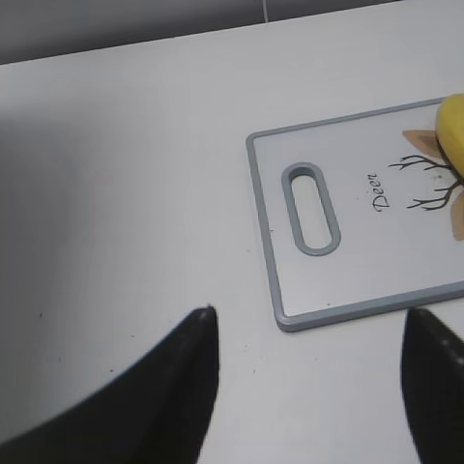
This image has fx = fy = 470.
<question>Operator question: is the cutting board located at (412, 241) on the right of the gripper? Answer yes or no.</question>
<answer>Yes</answer>
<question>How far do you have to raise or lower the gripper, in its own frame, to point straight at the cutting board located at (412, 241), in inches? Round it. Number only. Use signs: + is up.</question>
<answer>-3</answer>
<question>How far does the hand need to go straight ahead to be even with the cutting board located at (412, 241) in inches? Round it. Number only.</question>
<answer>10</answer>
